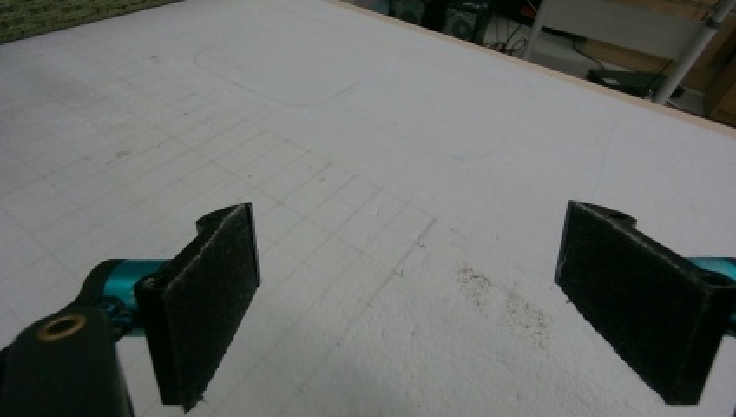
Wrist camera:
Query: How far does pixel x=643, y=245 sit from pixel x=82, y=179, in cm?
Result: I get 26.0 cm.
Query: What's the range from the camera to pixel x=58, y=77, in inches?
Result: 11.5 in or so.
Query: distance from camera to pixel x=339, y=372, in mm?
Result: I'd estimate 152 mm.
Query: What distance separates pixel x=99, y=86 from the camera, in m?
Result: Somewhere near 0.289 m.
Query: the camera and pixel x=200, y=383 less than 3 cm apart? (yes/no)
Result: No
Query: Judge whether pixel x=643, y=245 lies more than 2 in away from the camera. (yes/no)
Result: Yes
